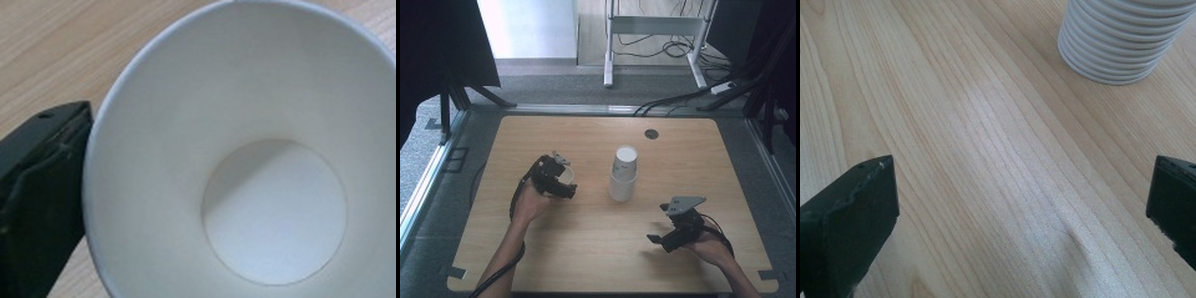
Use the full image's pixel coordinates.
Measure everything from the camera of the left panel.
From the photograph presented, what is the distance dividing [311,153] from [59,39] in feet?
0.415

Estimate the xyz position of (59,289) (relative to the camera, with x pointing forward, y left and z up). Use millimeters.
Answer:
(168, 52, -53)

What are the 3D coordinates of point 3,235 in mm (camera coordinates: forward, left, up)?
(67, 29, -13)

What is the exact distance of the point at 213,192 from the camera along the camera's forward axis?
16.3cm

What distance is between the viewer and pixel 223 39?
0.092 meters

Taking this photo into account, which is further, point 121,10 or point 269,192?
point 121,10

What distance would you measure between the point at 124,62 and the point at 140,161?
0.090 metres

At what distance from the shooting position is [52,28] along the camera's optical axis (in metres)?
0.202

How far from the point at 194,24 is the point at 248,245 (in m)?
0.094

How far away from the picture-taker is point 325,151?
5.83 inches

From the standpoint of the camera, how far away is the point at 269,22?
0.311 ft

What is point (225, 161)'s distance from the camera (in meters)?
0.164

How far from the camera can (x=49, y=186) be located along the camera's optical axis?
77 mm

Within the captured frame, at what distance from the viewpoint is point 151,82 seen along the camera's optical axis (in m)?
0.091

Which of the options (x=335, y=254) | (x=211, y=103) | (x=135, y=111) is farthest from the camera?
(x=335, y=254)

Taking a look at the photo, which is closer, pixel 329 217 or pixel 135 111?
pixel 135 111

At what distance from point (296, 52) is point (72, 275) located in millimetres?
120
